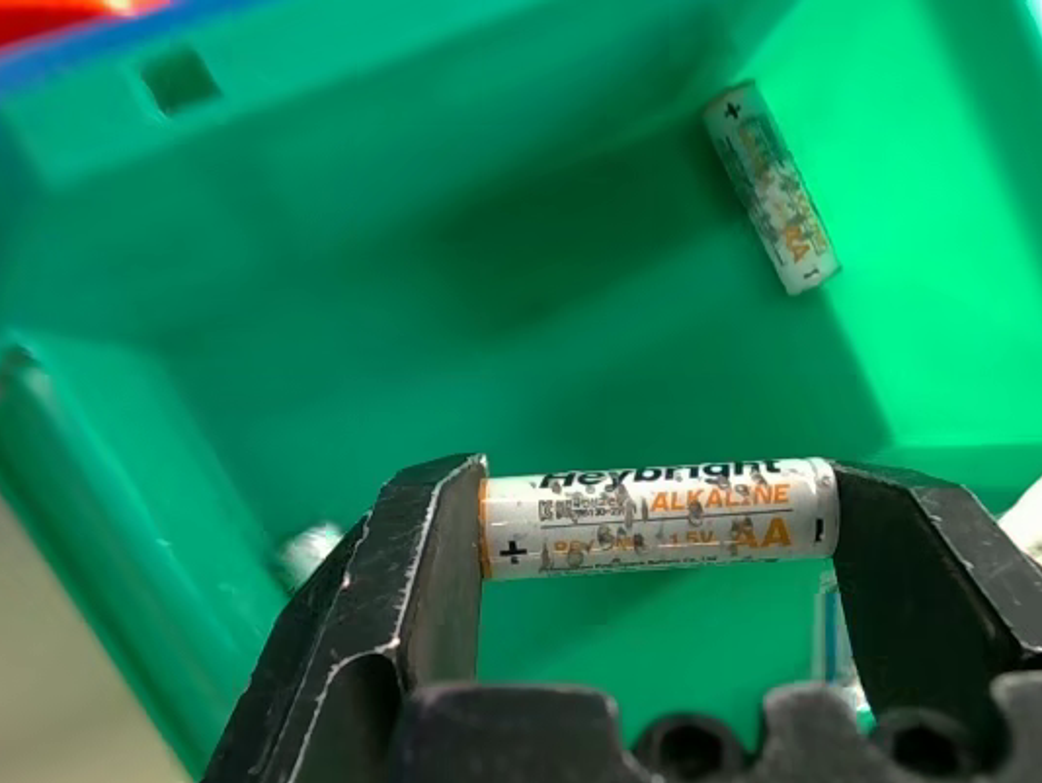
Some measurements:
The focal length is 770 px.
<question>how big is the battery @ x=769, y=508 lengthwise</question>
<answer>Approximately 4.6 centimeters.</answer>
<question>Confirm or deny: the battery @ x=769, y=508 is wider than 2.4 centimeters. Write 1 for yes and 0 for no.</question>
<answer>0</answer>
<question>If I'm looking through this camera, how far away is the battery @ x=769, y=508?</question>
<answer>Approximately 9.9 centimeters.</answer>
